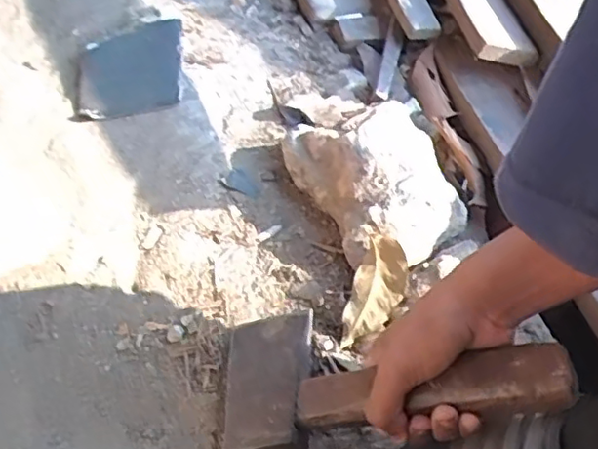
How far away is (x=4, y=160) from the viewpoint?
62.9 cm

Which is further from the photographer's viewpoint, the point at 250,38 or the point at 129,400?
the point at 250,38

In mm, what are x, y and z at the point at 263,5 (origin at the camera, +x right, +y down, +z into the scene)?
(-42, -263, 758)

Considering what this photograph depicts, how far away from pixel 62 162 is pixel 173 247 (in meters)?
0.160

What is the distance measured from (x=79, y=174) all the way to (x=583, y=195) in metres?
0.511

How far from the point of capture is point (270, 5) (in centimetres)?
75.2

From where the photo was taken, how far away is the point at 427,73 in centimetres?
65.8

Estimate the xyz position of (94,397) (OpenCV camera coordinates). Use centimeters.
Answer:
(-15.5, 13.1, 47.8)

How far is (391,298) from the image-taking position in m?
0.506

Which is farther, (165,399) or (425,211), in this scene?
(425,211)

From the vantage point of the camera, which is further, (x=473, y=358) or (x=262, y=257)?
(x=262, y=257)

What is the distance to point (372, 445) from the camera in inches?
17.92

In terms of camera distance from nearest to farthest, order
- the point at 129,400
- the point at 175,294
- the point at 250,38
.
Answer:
the point at 129,400
the point at 175,294
the point at 250,38

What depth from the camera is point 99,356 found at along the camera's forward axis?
19.60 inches

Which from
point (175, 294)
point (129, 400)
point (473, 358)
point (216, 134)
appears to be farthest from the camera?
point (216, 134)

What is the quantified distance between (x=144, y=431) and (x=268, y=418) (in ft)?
0.331

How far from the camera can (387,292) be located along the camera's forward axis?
50.6 cm

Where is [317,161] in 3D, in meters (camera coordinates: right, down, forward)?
(0.017, -0.057, 0.574)

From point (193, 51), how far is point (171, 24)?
0.044m

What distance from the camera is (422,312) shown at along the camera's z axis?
38.4cm

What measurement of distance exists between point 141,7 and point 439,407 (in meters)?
0.573

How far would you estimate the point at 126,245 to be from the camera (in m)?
0.566

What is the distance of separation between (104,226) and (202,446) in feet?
0.741
